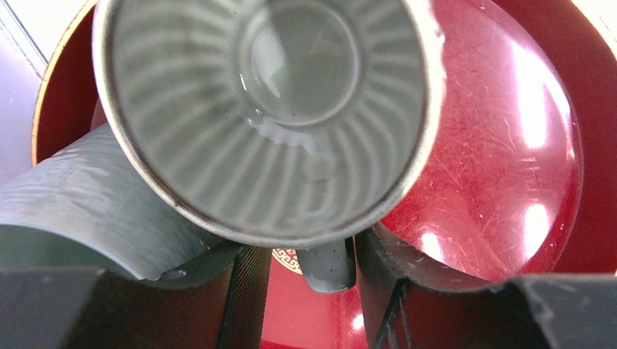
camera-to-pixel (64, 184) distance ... 103mm
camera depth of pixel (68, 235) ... 89mm
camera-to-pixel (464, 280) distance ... 68mm
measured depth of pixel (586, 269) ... 168mm
